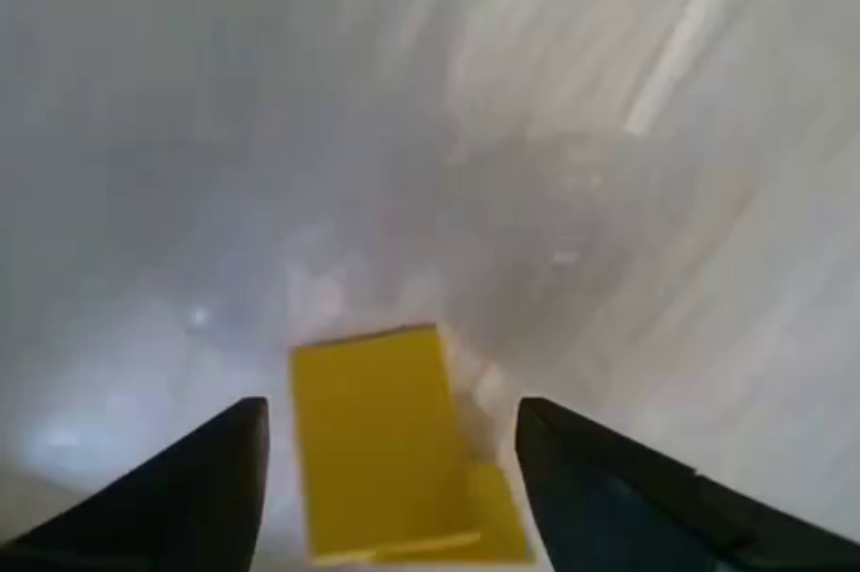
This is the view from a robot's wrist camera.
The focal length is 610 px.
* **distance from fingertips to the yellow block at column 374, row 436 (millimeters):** 6
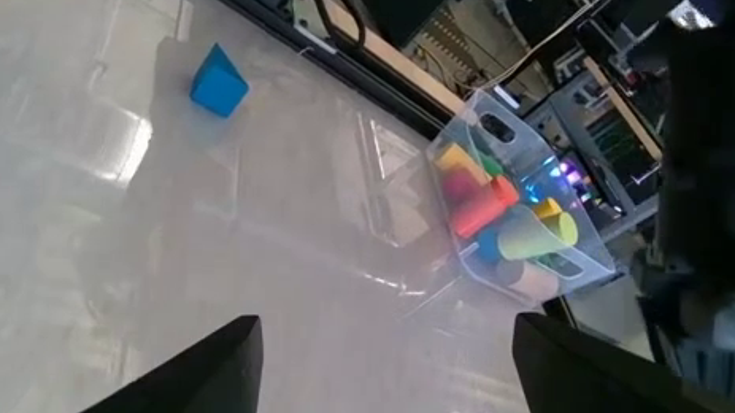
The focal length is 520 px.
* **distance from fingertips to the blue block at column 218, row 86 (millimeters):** 276
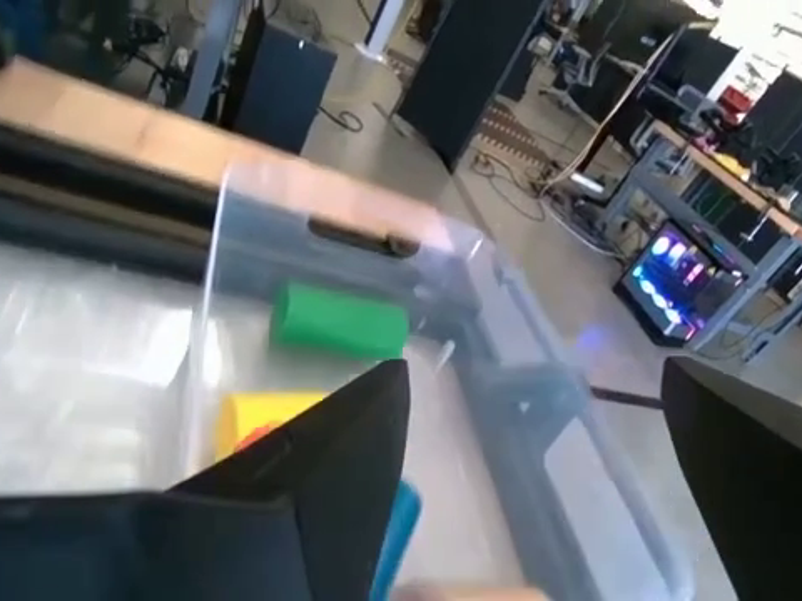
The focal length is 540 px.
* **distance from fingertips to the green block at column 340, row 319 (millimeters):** 163
